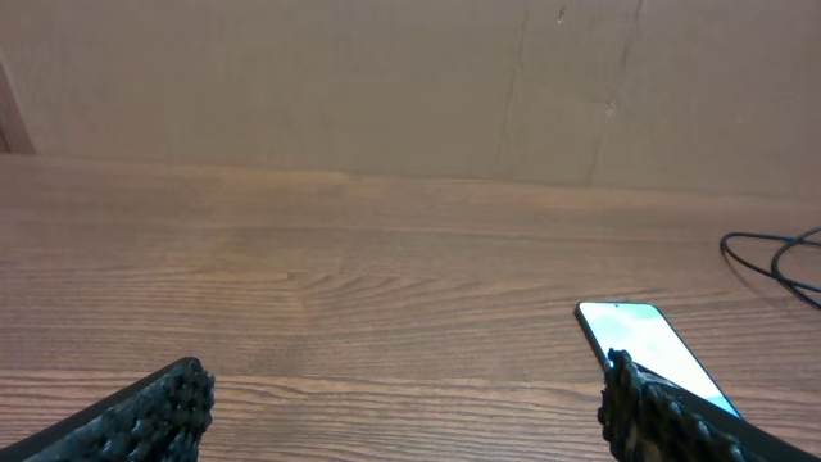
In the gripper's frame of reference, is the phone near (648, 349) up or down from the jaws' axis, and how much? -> 16.0 centimetres down
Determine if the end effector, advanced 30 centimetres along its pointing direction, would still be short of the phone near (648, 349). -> no
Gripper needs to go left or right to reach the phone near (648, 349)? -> right
